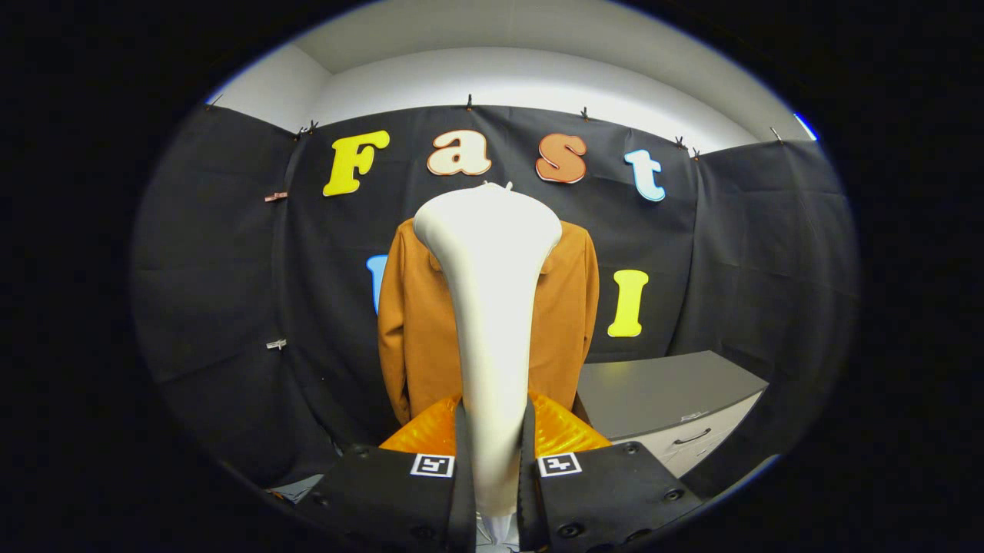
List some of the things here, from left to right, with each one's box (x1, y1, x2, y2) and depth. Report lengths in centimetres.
- yellow letter: [323, 131, 390, 197], 74.4 cm
- blue letter: [366, 255, 388, 315], 79.6 cm
- brown jacket: [378, 219, 599, 425], 45.2 cm
- yellow letter: [427, 130, 492, 176], 79.6 cm
- brown letter: [536, 134, 587, 184], 81.8 cm
- yellow letter: [607, 270, 649, 337], 88.9 cm
- blue letter: [624, 150, 666, 202], 82.2 cm

